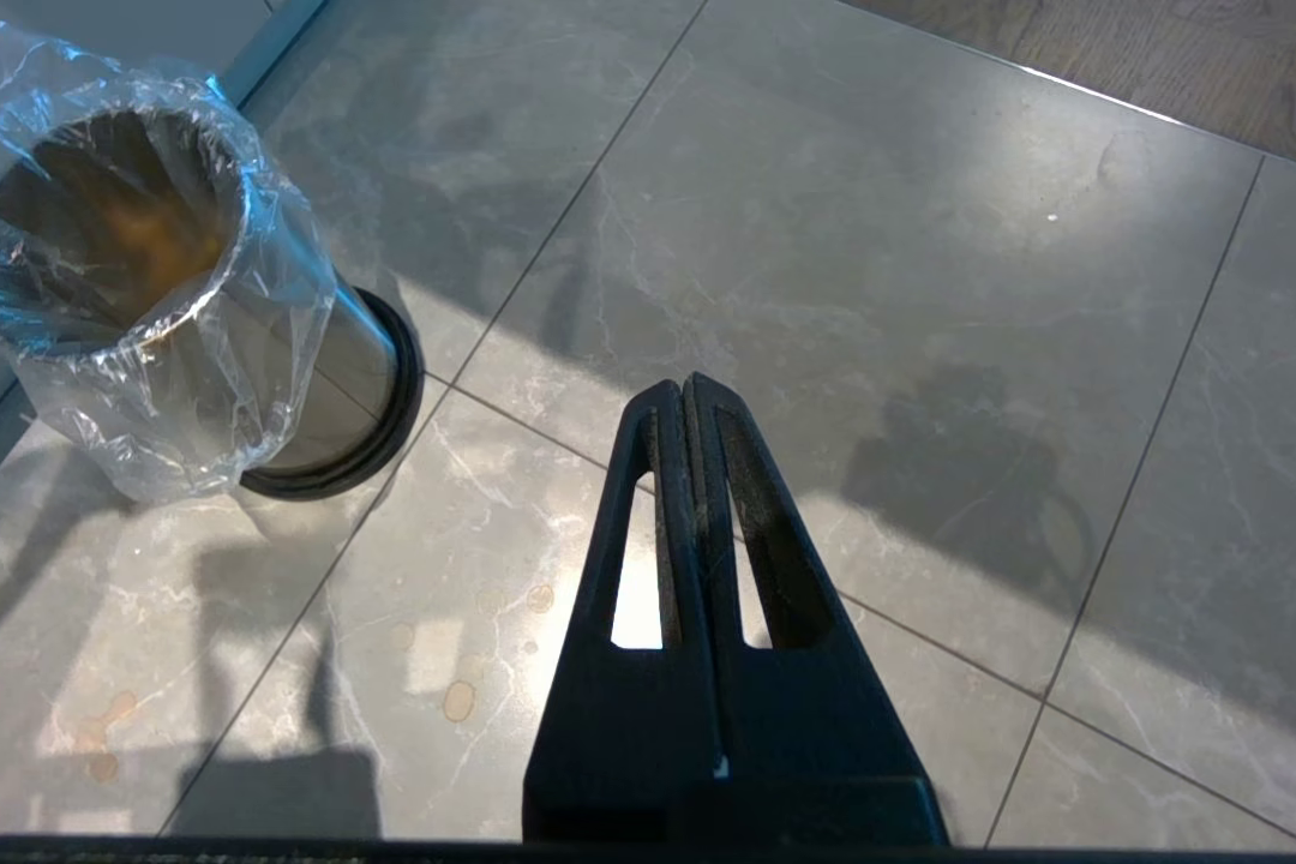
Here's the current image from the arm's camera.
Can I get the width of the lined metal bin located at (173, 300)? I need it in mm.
220 millimetres

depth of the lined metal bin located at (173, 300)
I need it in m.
0.49 metres

